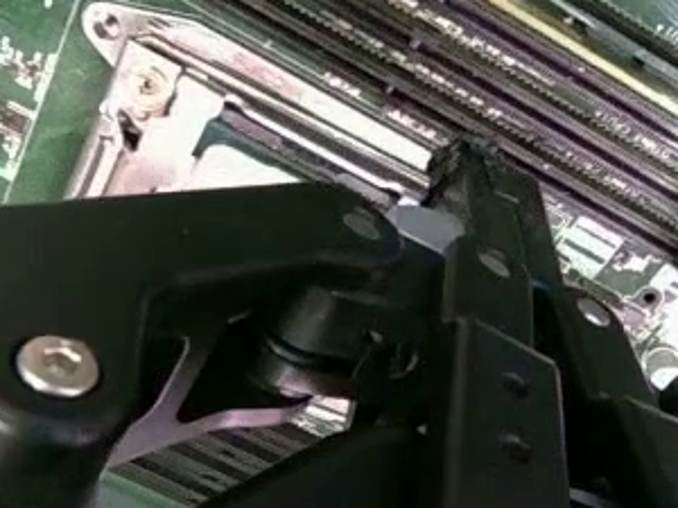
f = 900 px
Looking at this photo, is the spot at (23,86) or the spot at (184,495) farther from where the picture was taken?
the spot at (184,495)
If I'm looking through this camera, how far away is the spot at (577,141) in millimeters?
174 mm
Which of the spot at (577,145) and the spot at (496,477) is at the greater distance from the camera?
the spot at (577,145)
